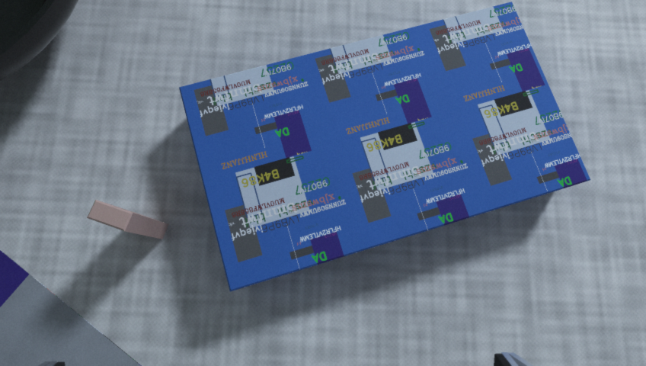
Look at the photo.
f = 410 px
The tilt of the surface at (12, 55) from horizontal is 84°.
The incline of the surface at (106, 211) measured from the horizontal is 0°.
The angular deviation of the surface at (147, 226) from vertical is 0°.
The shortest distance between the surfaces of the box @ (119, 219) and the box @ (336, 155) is 3.2 centimetres.
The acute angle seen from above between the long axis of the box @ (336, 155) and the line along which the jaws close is 16°.
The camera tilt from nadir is 12°.
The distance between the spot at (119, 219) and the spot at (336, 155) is 11.5 centimetres.
